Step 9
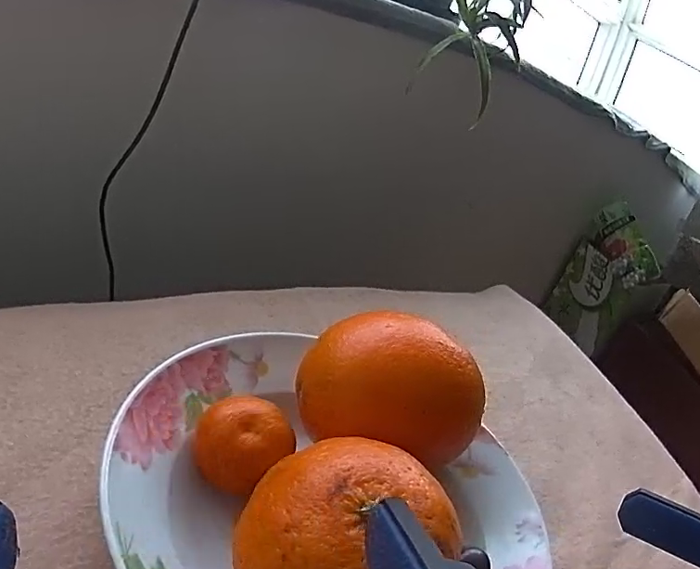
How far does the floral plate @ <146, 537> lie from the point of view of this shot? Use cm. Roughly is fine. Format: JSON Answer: {"result_cm": 15}
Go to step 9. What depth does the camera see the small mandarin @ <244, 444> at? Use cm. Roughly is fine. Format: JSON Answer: {"result_cm": 19}
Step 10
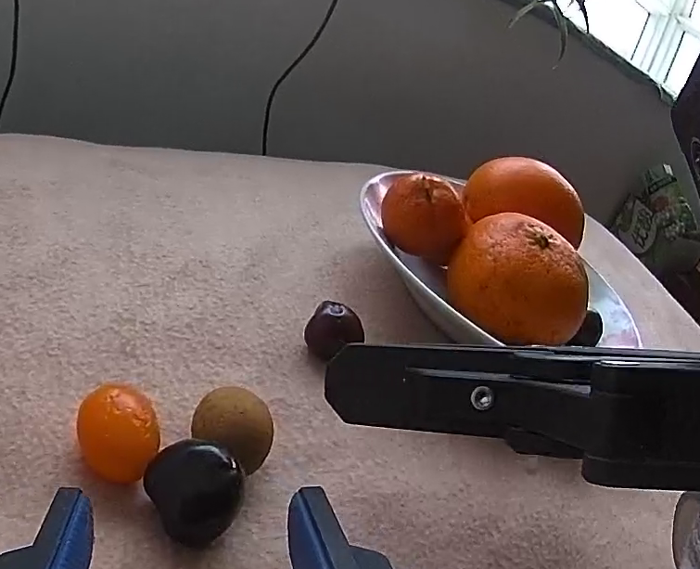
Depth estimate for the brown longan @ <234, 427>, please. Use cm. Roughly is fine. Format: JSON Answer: {"result_cm": 16}
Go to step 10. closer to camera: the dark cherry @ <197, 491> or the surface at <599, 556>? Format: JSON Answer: {"result": "dark cherry @ <197, 491>"}
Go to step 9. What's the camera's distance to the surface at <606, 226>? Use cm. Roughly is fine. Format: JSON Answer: {"result_cm": 81}
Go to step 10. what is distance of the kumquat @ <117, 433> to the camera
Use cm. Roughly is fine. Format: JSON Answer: {"result_cm": 14}
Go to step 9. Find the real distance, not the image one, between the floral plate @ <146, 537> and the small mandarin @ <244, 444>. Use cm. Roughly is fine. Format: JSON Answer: {"result_cm": 5}
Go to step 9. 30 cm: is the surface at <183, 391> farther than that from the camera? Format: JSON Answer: {"result": false}
